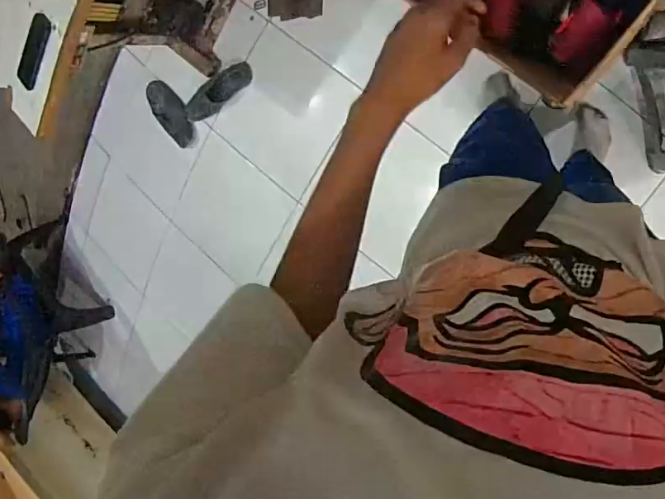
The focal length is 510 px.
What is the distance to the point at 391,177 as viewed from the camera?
143.1 centimetres

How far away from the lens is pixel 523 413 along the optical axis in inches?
7.88

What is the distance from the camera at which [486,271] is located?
0.317 m

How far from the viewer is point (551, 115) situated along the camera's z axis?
3.567 ft

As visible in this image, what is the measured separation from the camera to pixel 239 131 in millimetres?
1612

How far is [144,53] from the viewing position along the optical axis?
5.525 feet

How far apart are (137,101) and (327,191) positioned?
5.256ft

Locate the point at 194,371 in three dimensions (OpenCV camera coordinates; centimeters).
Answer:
(-8.0, 6.8, 27.4)

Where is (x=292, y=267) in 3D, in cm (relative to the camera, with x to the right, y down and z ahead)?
(-3.3, 1.5, 42.4)

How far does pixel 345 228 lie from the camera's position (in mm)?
429

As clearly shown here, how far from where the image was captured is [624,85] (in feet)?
3.597

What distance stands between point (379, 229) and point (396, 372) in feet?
4.130

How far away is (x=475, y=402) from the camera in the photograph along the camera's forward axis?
0.681 ft

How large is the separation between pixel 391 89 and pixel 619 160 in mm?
968

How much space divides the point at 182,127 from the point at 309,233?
4.761 feet

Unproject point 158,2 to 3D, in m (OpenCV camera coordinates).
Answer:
(-0.670, -0.824, 1.580)
